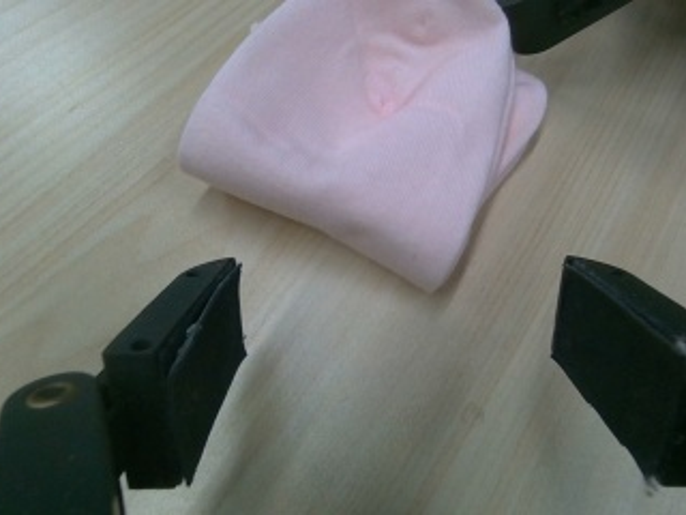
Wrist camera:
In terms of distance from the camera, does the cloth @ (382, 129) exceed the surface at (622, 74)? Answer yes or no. no
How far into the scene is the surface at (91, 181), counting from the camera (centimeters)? 14.9 cm
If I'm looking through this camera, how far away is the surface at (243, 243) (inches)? 5.5 in
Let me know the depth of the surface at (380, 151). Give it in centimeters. 12.7 cm
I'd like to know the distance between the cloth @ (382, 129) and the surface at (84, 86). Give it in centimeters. 11.0 cm
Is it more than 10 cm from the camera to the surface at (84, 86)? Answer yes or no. yes
